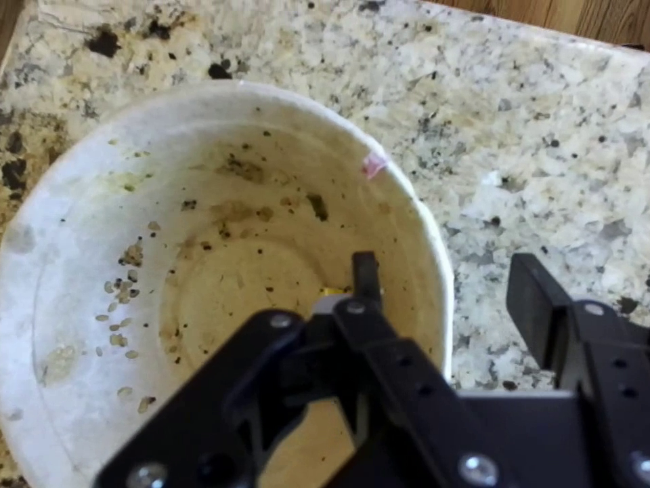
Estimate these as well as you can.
Along the viewing direction, how far away is the spot at pixel column 165, row 454? 80 mm.
Along the viewing direction, how far away is the spot at pixel column 30, row 157? 312 mm.
Along the viewing direction, how far away is the spot at pixel column 529, row 28? 250 mm.
Along the viewing direction, how far away is the spot at pixel column 498, row 179? 247 mm.
Along the viewing direction, how far away is the spot at pixel column 249, row 446? 98 mm.
